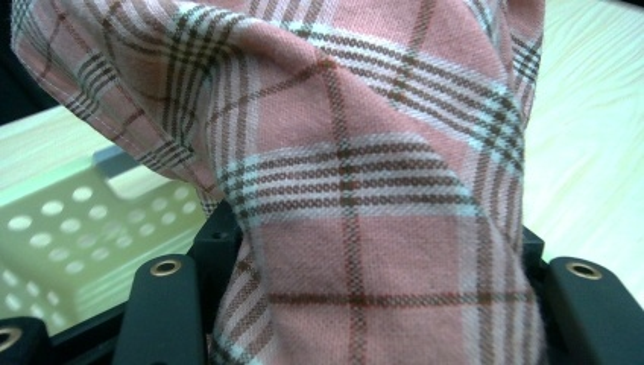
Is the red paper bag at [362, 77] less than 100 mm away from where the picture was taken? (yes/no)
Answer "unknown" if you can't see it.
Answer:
unknown
I'd like the distance from the camera to the basket wall at [69, 234]. Answer in millimetres. Answer "unknown" if you can't see it.
Answer:
190 mm
